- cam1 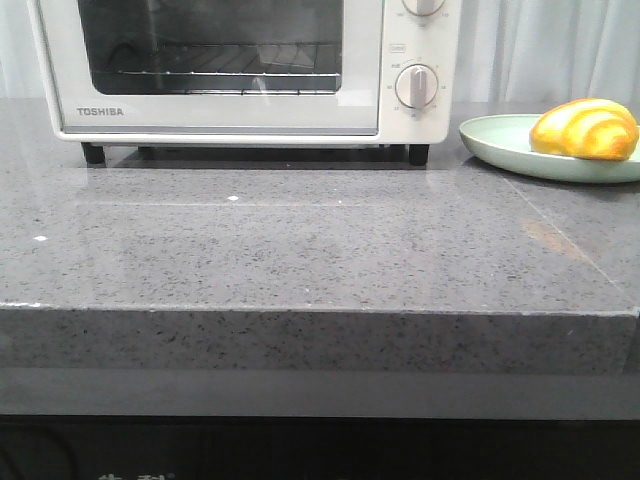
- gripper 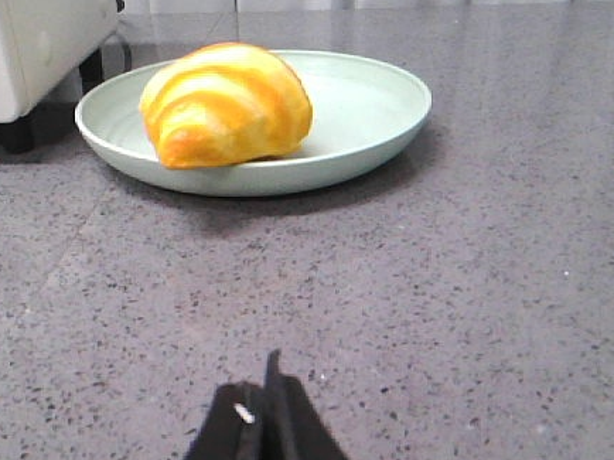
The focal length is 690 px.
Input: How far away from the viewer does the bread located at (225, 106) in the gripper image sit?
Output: 0.298 metres
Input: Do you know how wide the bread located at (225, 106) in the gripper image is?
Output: 0.078 metres
